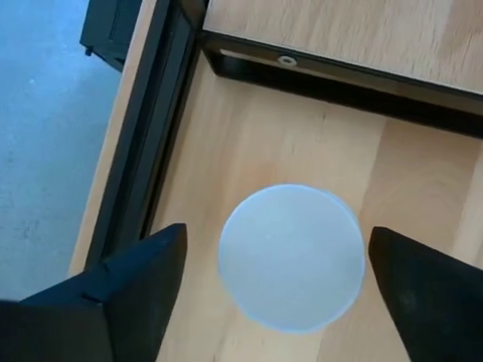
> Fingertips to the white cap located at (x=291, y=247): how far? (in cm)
around 1.3cm
